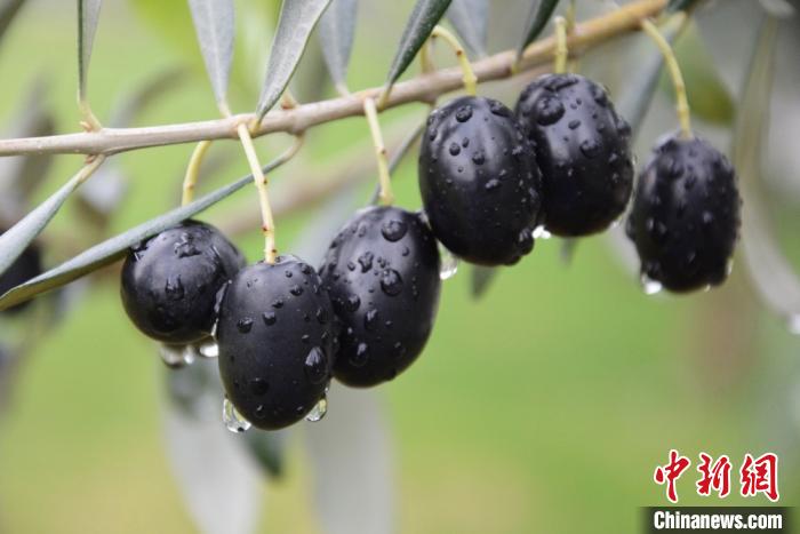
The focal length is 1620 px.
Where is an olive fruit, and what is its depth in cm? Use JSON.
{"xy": [382, 292], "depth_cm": 20.2}
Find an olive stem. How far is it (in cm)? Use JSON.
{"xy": [262, 193], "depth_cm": 19.8}
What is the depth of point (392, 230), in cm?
20.6
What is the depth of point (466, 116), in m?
0.20
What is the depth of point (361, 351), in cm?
20.3
